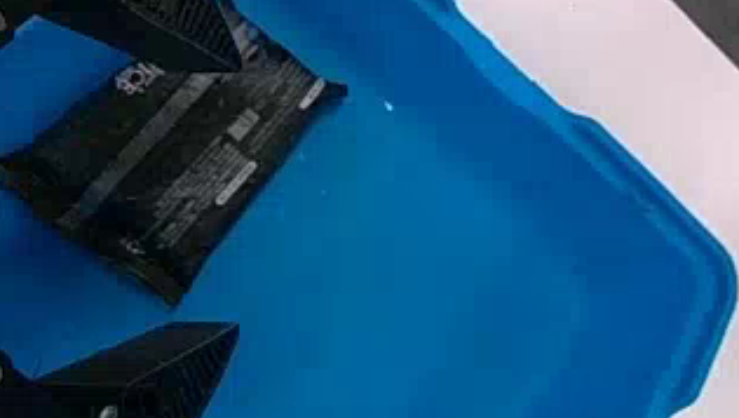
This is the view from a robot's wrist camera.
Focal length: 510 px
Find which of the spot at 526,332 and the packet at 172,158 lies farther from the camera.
the spot at 526,332
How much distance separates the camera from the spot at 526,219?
29.2 cm
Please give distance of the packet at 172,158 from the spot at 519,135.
16.0 cm
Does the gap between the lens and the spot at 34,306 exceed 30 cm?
no
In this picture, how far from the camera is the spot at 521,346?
28.4 cm
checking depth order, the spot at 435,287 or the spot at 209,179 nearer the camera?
the spot at 209,179
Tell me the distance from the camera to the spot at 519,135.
24.6 cm
